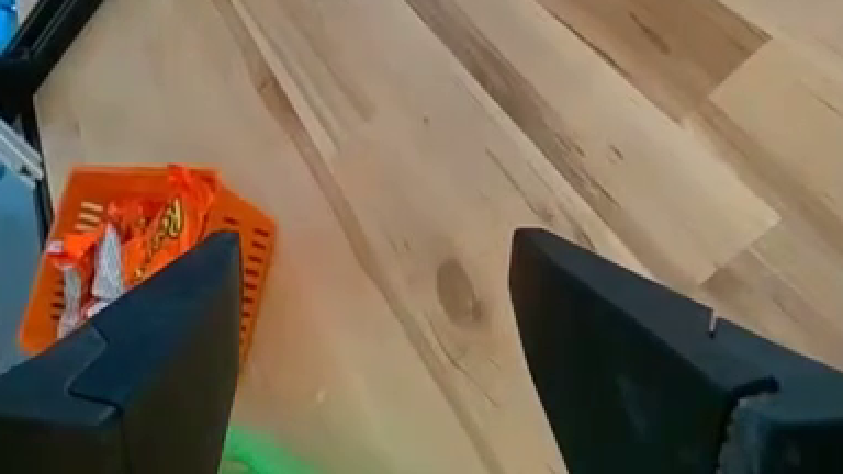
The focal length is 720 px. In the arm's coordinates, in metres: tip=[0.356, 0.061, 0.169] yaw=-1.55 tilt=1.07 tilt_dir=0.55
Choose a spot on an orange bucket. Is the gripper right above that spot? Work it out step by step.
Orange bucket: pixel (97, 187)
Going straight down, the gripper lands at: (741, 396)
Offset right in the picture ≈ -0.308 m
Offset up in the picture ≈ 0.146 m
Picture right, in the arm's axes = (cos(yaw), sin(yaw)) = (cos(-1.55), sin(-1.55)) = (0.021, -1.000)
Picture up, in the arm's axes = (-sin(yaw), cos(yaw)) = (1.000, 0.021)
Move = offset right × picture right + offset up × picture up = -0.308 × (0.021, -1.000) + 0.146 × (1.000, 0.021) = (0.140, 0.311) m
Target = tip + move = (0.356, 0.061) + (0.140, 0.311) = (0.496, 0.372) m
Distance to move = √(0.140² + 0.311²) = 0.341 m
Lined up (within 0.02 m)? 0.341 ≥ 0.02, so no
